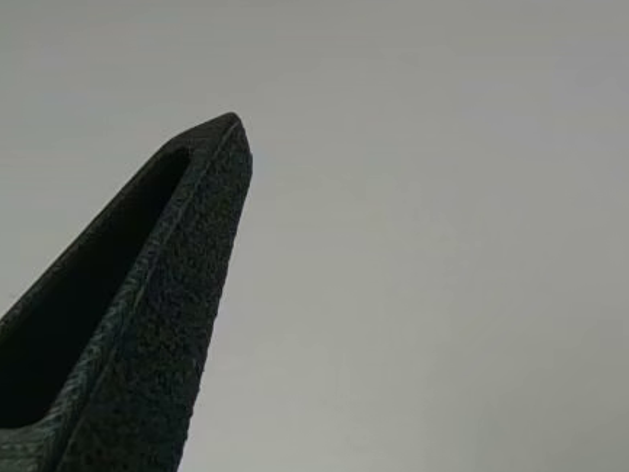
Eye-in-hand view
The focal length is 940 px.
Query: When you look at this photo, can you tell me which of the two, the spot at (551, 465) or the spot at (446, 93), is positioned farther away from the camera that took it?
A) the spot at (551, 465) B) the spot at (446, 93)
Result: B
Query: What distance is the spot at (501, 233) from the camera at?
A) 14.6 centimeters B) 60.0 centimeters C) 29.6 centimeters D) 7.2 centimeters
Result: C
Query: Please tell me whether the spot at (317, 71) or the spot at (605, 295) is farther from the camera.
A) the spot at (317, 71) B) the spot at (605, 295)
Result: A
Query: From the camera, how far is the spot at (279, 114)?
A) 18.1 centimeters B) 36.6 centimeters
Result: B
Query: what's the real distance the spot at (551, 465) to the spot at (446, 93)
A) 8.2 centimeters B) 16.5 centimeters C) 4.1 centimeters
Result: B
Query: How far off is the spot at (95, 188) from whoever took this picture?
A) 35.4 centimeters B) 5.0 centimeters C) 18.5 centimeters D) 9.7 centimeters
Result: A
